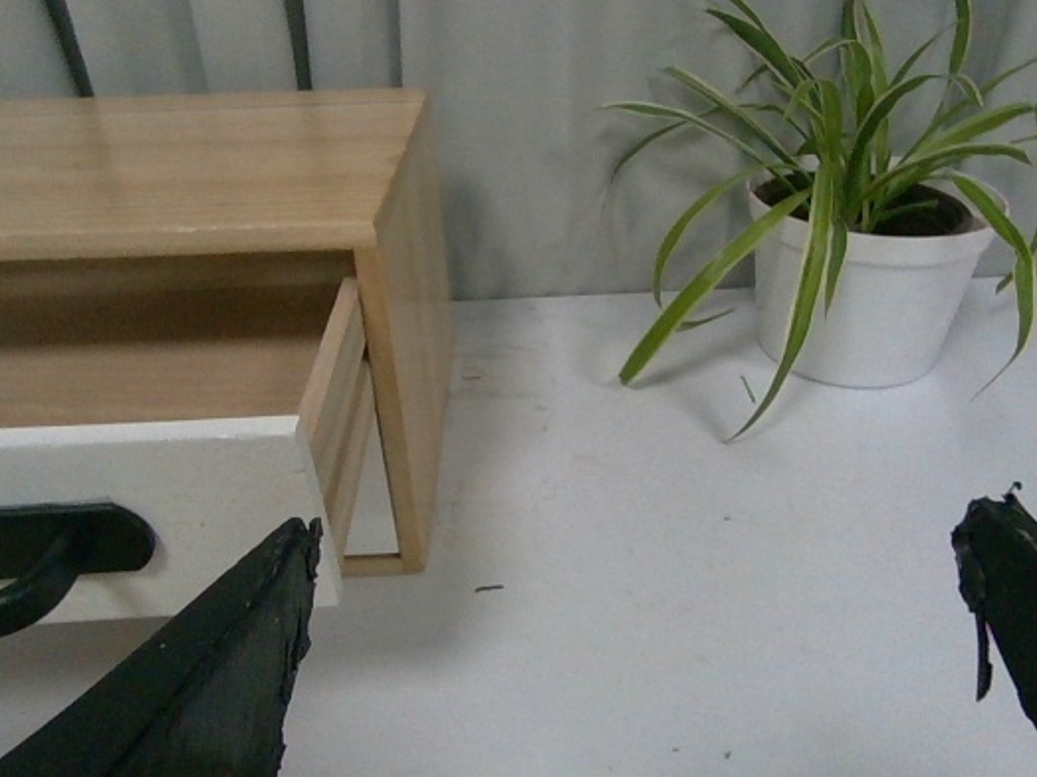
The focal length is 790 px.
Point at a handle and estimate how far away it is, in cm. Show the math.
Location: (6, 557)
Endpoints: (27, 507), (34, 621)
Size in the image = sqrt((34 - 27)^2 + (621 - 507)^2) = 114 px
True size: about 3.4 cm
Distance = focal length * true size / size in the image = 790 * 3.4 / 114 = 23.6 cm
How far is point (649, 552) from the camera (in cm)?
45.8
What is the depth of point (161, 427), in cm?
23.4
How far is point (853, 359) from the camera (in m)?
0.575
